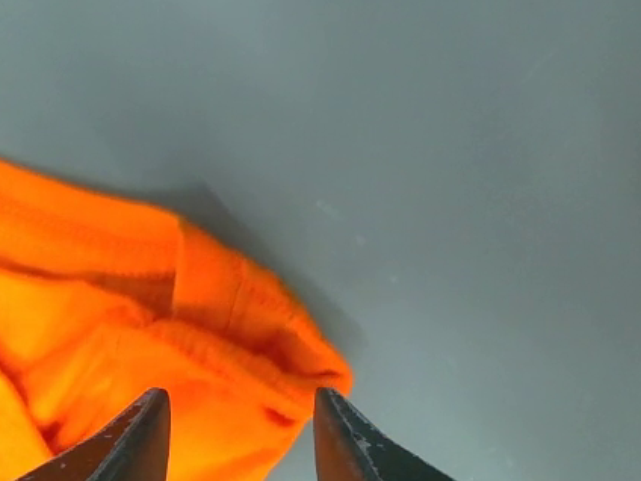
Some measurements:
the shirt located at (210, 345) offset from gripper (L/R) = 9 millimeters to the left
